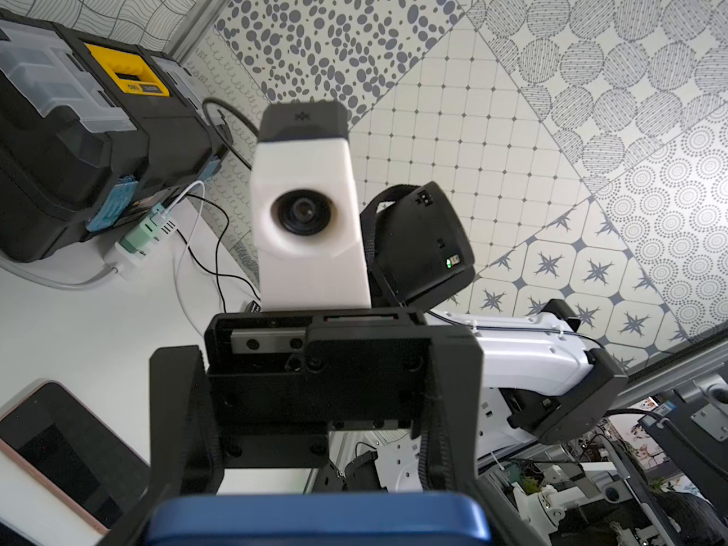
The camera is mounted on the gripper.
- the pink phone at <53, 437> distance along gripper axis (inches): 8.0
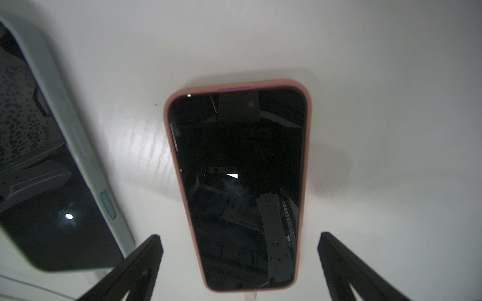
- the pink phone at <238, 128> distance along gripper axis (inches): 0.9
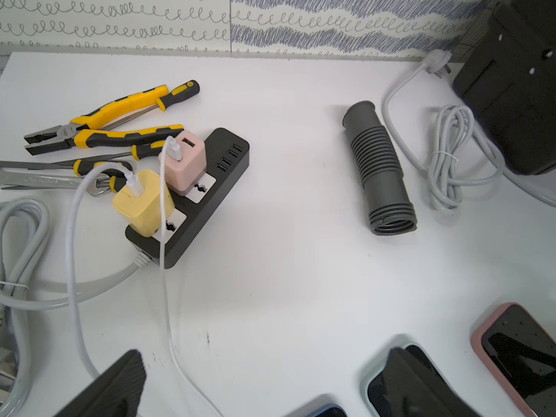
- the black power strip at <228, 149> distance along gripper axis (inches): 9.3
